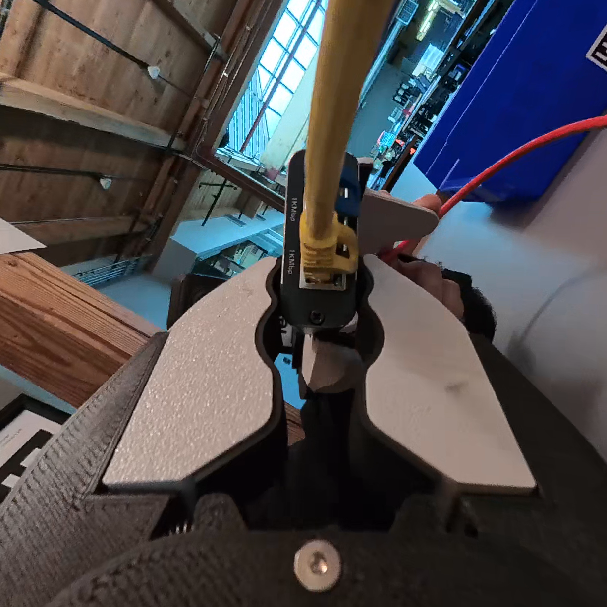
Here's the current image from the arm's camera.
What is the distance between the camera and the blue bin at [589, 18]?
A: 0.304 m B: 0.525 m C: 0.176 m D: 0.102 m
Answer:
A
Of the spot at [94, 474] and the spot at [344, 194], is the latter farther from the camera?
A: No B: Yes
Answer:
B
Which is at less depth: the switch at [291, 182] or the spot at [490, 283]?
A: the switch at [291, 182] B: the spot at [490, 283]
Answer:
A
